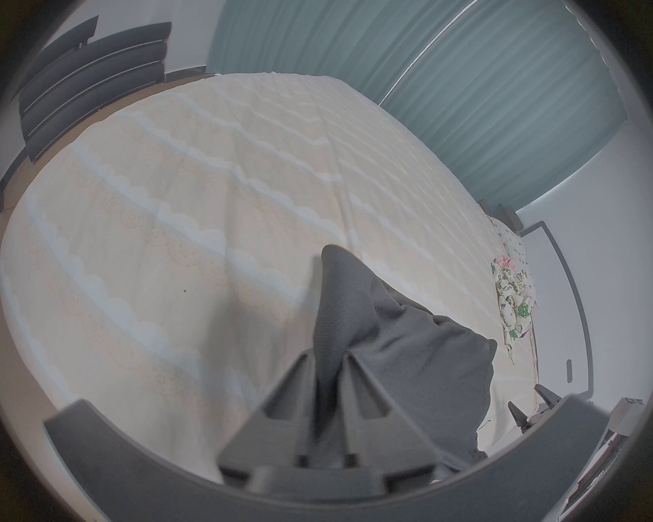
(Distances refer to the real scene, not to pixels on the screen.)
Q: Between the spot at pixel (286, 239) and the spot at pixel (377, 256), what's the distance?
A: 10.4 centimeters
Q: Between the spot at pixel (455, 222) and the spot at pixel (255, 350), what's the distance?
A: 56.8 centimeters
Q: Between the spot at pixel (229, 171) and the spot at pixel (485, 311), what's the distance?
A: 54.5 centimeters
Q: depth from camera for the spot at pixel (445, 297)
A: 23.8 centimeters
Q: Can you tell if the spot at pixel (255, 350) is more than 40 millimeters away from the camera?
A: yes
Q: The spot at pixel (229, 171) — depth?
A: 14.7 centimeters
